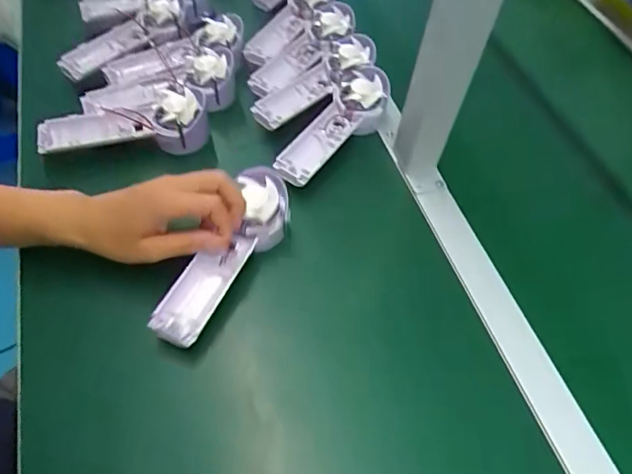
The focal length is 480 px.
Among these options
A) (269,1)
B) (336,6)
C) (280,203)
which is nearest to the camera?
(280,203)

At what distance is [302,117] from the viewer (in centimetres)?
52.5

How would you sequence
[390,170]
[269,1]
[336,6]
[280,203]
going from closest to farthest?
1. [280,203]
2. [390,170]
3. [336,6]
4. [269,1]

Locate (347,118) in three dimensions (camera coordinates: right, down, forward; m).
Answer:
(0.035, -0.130, 0.526)

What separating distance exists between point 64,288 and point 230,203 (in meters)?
0.38

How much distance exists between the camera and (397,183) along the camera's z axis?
0.51 metres

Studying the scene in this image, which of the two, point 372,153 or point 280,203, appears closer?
point 280,203

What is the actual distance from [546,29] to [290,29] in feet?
0.95

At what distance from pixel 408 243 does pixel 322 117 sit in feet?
0.54

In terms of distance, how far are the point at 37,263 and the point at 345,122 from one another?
464 mm

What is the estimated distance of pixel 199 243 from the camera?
1.359 ft

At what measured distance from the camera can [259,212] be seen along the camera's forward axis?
44.5 centimetres

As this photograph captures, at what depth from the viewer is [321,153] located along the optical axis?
506 mm

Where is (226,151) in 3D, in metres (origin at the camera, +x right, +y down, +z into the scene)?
(-0.102, -0.098, 0.551)

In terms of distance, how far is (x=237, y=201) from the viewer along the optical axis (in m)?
0.42

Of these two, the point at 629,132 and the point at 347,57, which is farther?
the point at 629,132

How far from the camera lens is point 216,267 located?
0.43m

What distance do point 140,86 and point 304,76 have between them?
18.3 cm

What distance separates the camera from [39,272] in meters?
0.66

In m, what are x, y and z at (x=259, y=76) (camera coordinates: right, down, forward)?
(-0.067, -0.189, 0.563)

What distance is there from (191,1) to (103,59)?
0.419ft

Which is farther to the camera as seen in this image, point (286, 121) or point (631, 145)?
point (631, 145)

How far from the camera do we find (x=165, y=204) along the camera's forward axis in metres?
0.41
